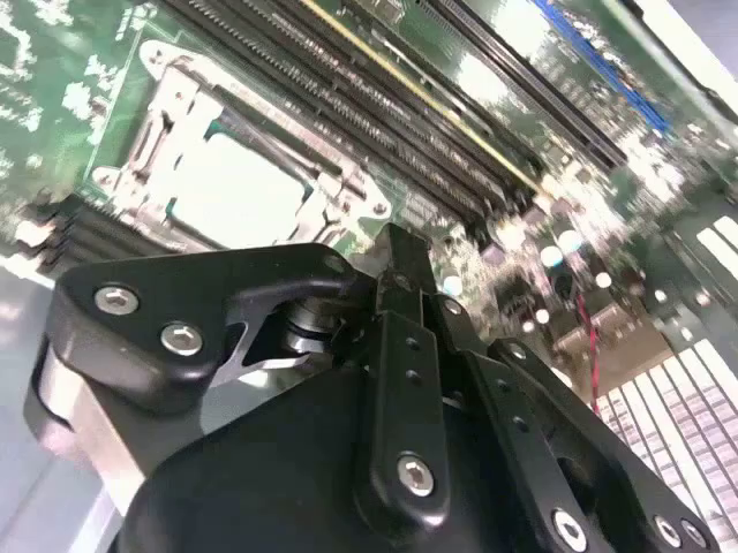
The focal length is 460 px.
Measured from the camera, the closer of the spot at (525, 387) and the cpu at pixel (235, 186) is the spot at (525, 387).
Comparing the spot at (100, 257) with the spot at (43, 20), the object at greater depth is the spot at (100, 257).
The camera sees the green motherboard at pixel (484, 173) at a depth of 0.169 meters.
Measured in 3D, the distance from the cpu at pixel (235, 186) to the green motherboard at pixel (484, 173) is 0.093 meters.
The spot at (311, 158) is at a depth of 0.168 meters.
The depth of the spot at (637, 433) is 0.171 meters.
